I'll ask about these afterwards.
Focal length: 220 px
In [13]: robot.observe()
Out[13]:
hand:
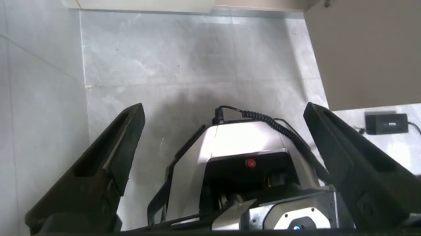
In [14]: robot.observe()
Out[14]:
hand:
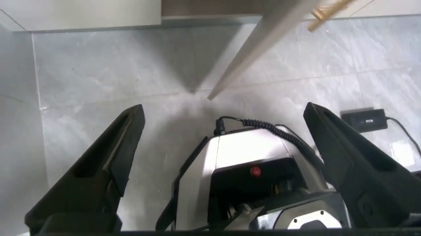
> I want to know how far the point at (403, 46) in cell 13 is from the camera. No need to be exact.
549 mm from the camera.
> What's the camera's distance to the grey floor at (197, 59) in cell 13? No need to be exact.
I'd say 845 mm.
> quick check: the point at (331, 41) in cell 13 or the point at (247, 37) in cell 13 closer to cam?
I'd say the point at (331, 41) in cell 13.
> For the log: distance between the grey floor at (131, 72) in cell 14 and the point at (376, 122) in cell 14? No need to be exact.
It comes to 1102 mm.
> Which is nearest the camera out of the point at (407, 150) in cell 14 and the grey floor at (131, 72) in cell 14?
The grey floor at (131, 72) in cell 14, I think.
